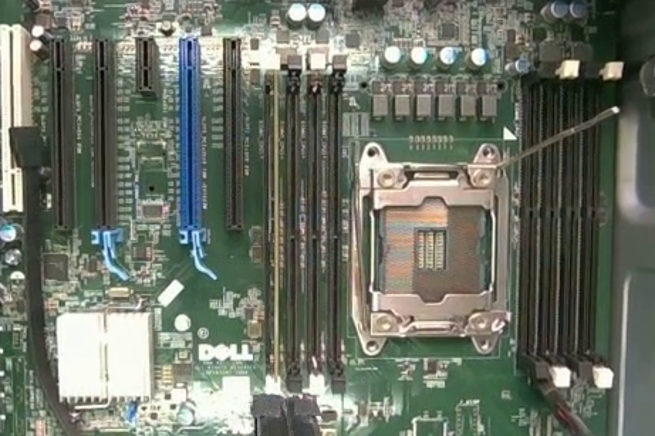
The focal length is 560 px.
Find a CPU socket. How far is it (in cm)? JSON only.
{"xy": [431, 222], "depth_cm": 27.1}
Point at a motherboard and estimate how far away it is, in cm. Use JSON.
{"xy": [296, 206], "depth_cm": 27.1}
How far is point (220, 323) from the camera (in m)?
0.275
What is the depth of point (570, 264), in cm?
27.2
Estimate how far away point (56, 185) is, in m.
0.264
